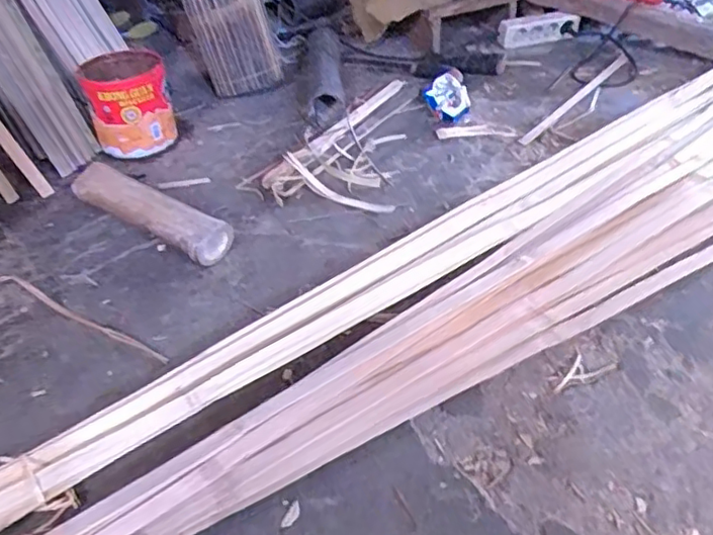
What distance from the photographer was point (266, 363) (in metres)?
0.760

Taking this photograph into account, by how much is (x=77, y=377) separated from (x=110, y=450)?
15.4cm

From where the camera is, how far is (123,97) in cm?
114.8

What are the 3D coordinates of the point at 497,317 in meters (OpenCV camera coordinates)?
(0.182, 0.064, 0.814)

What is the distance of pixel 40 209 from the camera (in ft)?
3.537

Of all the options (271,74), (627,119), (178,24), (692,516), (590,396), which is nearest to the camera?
(692,516)

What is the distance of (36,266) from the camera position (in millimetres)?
952

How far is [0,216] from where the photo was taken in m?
1.078

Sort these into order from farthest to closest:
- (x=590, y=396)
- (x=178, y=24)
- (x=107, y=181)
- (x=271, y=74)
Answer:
(x=178, y=24)
(x=271, y=74)
(x=107, y=181)
(x=590, y=396)

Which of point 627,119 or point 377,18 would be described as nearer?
point 627,119

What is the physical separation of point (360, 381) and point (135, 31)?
1.544 meters

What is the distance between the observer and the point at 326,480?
65.8 centimetres

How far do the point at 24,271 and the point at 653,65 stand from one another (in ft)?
4.341

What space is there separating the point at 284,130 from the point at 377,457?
771 millimetres

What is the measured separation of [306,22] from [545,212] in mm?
1024

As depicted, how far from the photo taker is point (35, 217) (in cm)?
106.7

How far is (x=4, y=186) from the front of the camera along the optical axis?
1.112m

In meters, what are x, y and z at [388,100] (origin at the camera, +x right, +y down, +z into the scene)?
(0.068, -0.351, 1.299)

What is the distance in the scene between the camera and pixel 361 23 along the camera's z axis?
154.1 cm

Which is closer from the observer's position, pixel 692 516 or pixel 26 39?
pixel 692 516

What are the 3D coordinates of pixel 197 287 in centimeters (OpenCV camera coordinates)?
(-23.3, 2.9, 90.4)

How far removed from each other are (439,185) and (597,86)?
47.2cm

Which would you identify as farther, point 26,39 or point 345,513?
point 26,39
